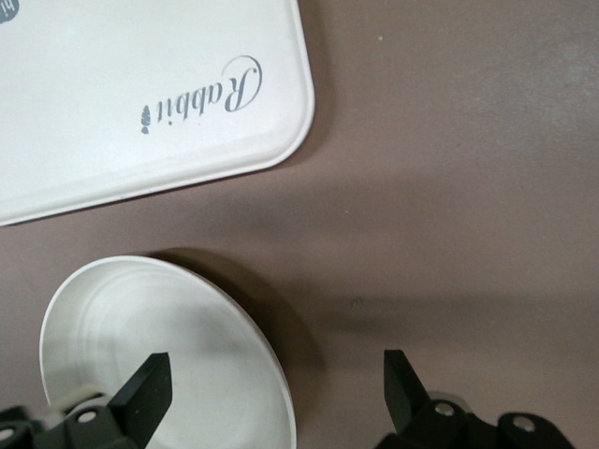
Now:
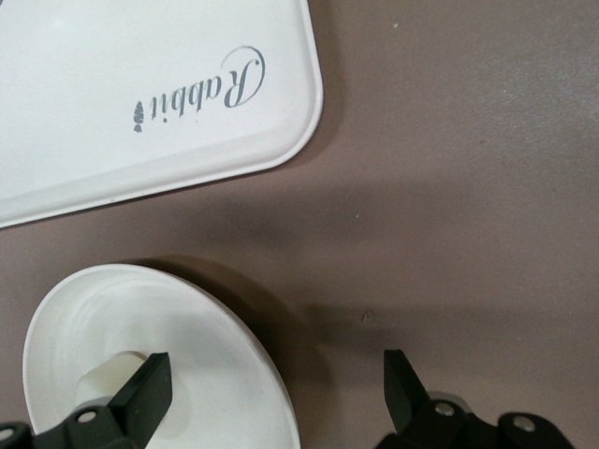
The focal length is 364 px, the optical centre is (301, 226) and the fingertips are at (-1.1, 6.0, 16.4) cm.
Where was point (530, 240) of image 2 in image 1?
[501, 234]
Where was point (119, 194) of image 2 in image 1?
[128, 191]
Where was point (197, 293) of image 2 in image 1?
[203, 284]
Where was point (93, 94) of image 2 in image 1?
[103, 98]
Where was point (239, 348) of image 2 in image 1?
[240, 335]
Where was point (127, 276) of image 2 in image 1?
[136, 267]
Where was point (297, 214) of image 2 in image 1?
[292, 210]
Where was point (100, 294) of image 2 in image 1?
[110, 284]
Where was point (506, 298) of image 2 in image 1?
[481, 286]
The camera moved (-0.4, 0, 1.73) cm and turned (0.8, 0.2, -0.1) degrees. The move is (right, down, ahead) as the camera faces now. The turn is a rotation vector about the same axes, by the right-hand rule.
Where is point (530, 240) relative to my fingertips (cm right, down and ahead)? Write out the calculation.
In image 1: (501, 234)
Lens distortion: small
Without the rotation = (501, 234) rotated by (-0.8, -0.2, 0.1) degrees = (499, 239)
Disparity in x = 499 - 530 = -31 px
Pixels from centre = 499 - 301 = 198 px
Depth = (focal length * move right - pixels from centre * move ahead) / disparity = (364 * (-0.4) - 198 * 1.73) / (-31) = (-145.6 - 342.54) / (-31) = -488.14 / (-31) = 15.7 cm
Right of the camera = (x - centre x) * depth / focal length = (530 - 301) * 15.7 / 364 = 9.9 cm
Down from the camera = (y - centre y) * depth / focal length = (240 - 226) * 15.7 / 364 = 0.6 cm
From the fingertips = (right, down, depth) - fingertips = (9.9, 0.6, 15.7) - (-1.1, 6.0, 16.4) = (11.0, -5.4, -0.7) cm
Between the fingers? no
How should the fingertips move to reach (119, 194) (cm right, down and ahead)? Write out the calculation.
In image 1: (128, 191)
Lens distortion: small
Without the rotation = (128, 191) rotated by (-0.8, -0.2, 0.1) degrees = (127, 196)
Disparity in x = 127 - 119 = 8 px, too small to triangulate
Depth by eye ≈ 21.2 cm
Right of the camera = (x - centre x) * depth / focal length = (119 - 301) * 21.2 / 364 = -10.6 cm
Down from the camera = (y - centre y) * depth / focal length = (194 - 226) * 21.2 / 364 = -1.9 cm
From the fingertips = (right, down, depth) - fingertips = (-10.6, -1.9, 21.2) - (-1.1, 6.0, 16.4) = (-9.5, -7.9, 4.8) cm
Between the fingers? no
